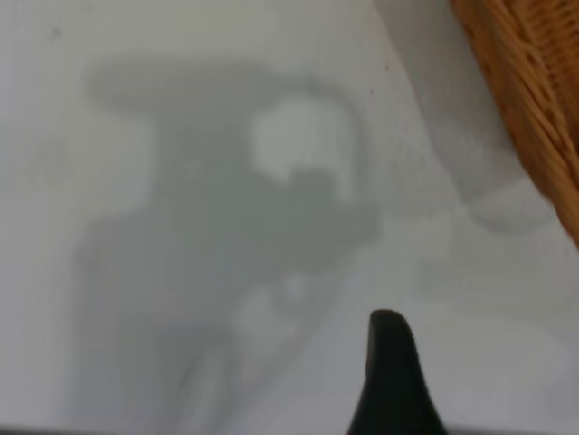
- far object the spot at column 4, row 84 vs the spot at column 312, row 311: spot at column 312, row 311
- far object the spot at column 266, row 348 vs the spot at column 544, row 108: spot at column 266, row 348
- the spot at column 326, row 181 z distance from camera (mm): 314
